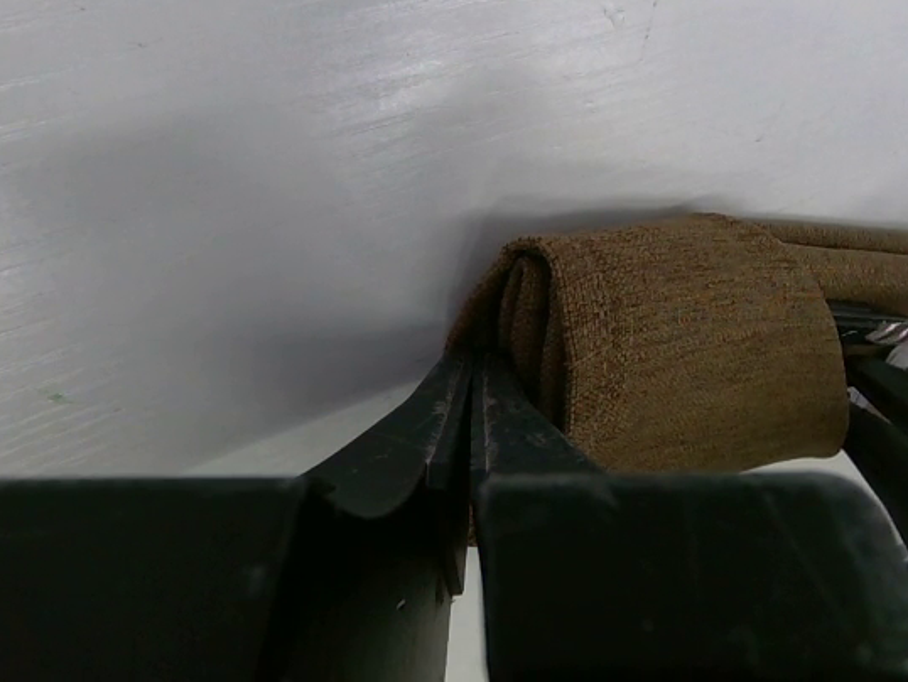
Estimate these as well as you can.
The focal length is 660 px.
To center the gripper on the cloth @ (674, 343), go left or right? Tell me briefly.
Right, no doubt.
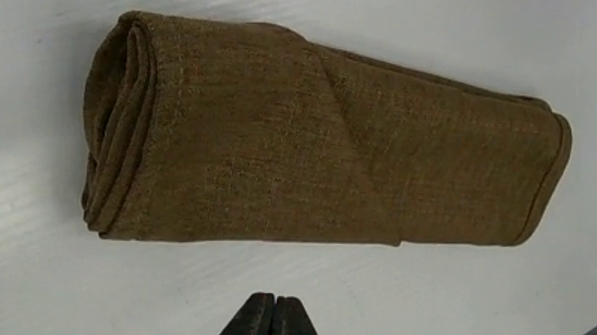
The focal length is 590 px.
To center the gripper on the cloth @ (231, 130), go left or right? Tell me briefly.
Left, no doubt.
